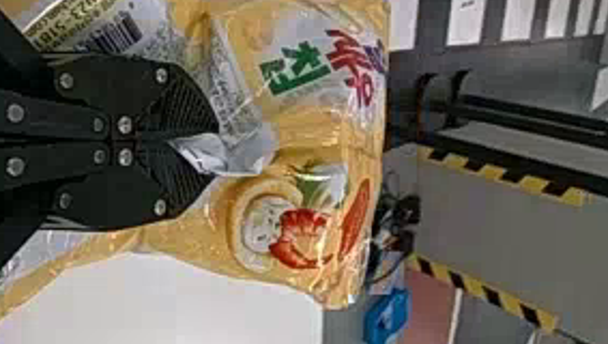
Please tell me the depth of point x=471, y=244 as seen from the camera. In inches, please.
I'd estimate 86.8 in.
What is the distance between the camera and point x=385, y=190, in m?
It's 2.150 m away.
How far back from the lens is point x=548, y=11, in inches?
Roughly 128.6 in.
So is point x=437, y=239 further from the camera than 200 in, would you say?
no
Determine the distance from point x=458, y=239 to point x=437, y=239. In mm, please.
I'd say 120 mm.
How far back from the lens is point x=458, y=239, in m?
2.242 m or so.
